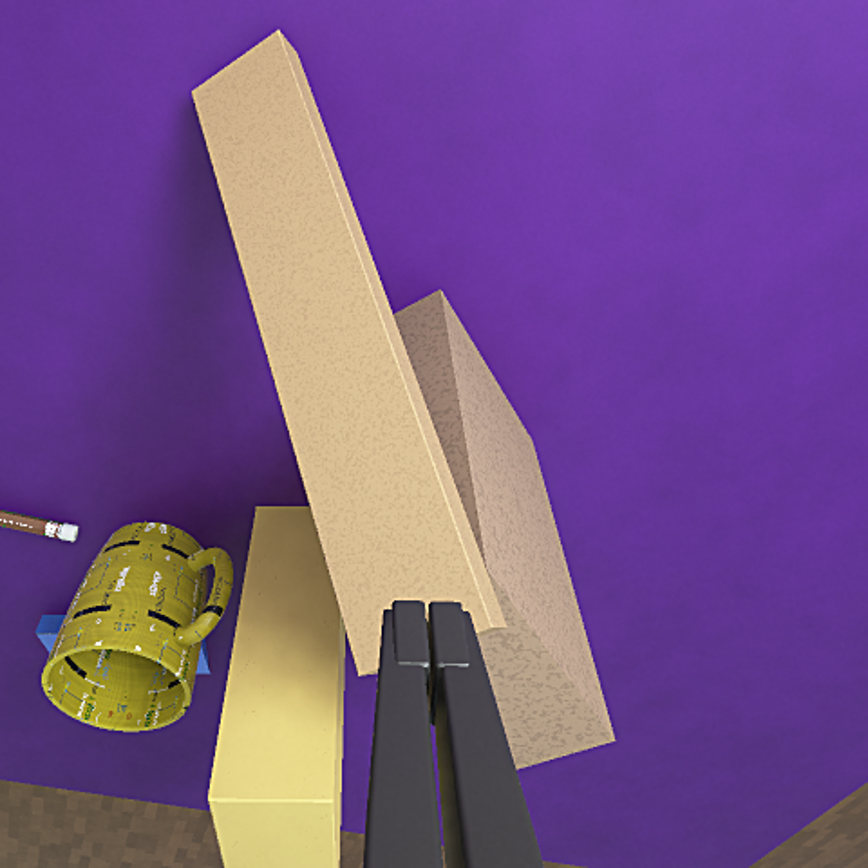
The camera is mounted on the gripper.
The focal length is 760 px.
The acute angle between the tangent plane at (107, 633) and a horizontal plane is 90 degrees.
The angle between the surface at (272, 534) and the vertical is 0 degrees.
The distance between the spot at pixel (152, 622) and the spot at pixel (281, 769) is 11.5 cm.
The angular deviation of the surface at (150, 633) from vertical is 0 degrees.
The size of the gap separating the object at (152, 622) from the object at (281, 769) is 0.8 cm.
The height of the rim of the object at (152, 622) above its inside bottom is 8.9 cm.
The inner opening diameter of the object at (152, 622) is 7.1 cm.
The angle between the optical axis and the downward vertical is 38 degrees.
